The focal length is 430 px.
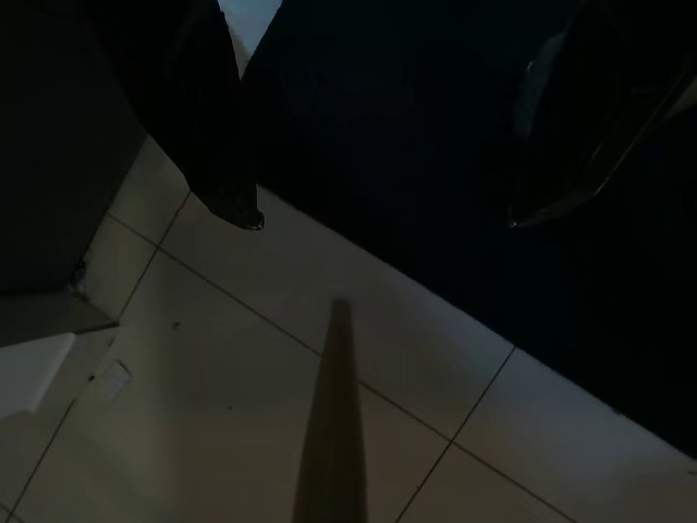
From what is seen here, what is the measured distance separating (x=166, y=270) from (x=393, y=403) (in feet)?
1.46

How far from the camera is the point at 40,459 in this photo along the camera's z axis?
80.6 cm

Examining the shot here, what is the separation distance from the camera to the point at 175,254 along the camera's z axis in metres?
0.74

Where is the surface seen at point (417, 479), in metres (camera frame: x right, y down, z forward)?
(0.108, 0.329, 0.673)

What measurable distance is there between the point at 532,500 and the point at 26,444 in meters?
0.89

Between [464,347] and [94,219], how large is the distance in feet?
2.15

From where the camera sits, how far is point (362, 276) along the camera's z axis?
2.203ft

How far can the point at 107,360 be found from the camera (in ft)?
2.54

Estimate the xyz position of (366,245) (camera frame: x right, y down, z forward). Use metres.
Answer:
(0.028, -0.037, 0.668)

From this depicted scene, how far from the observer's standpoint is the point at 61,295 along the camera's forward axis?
2.450 ft

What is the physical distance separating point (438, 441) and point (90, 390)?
2.038 feet

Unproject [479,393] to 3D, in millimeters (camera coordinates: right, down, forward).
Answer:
(198, 187, 650)

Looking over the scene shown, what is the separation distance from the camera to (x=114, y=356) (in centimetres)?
76.9

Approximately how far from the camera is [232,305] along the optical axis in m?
0.72

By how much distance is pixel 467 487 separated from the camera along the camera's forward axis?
0.66m

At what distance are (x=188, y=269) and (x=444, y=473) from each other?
20.89 inches

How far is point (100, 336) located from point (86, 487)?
0.994ft

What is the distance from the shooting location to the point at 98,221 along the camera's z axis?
758mm
